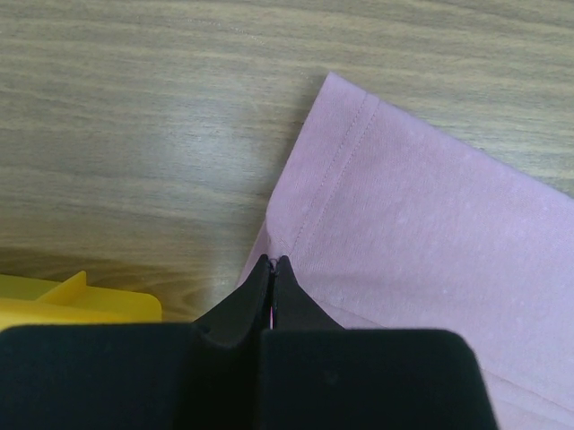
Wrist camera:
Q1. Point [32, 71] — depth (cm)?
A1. It's roughly 16.1 cm from the lens.

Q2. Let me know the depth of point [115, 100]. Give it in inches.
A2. Maybe 6.5 in.

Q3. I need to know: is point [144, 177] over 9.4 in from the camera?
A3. no

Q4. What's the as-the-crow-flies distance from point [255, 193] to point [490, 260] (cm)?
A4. It's about 12.5 cm.

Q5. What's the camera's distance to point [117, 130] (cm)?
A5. It's about 16.7 cm away.

